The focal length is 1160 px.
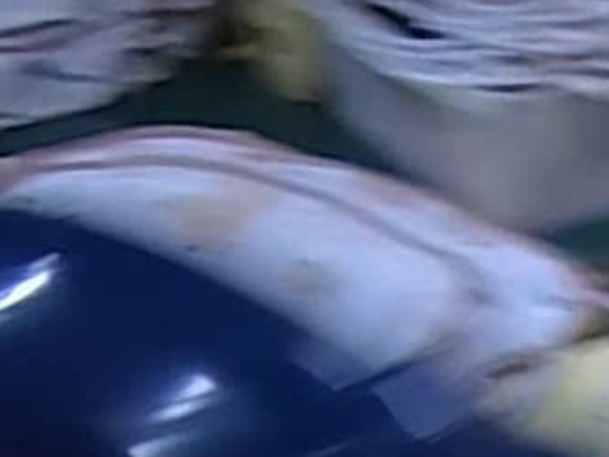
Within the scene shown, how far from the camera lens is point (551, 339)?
77.2 cm

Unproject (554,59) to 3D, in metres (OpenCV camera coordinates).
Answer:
(0.171, -0.114, 0.793)

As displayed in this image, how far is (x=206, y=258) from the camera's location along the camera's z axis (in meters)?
0.833

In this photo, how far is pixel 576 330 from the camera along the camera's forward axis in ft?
2.540

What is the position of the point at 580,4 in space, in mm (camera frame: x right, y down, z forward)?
(196, -158, 829)

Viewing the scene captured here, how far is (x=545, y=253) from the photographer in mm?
820

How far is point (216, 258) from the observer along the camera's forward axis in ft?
2.748

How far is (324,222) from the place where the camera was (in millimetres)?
823

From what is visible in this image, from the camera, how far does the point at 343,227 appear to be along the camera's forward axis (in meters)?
0.822

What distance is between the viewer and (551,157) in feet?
2.755

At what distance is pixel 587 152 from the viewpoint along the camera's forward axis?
2.767 ft

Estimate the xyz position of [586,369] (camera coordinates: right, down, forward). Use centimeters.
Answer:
(18.3, 9.2, 74.9)
